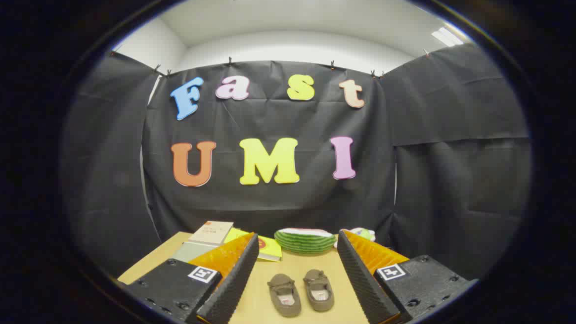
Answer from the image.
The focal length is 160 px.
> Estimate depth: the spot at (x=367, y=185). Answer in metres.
1.021 metres.
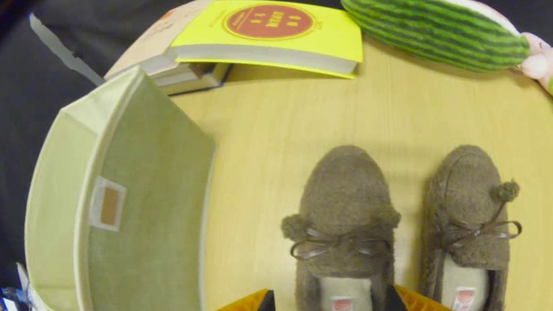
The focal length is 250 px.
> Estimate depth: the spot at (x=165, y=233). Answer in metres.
0.221 metres.
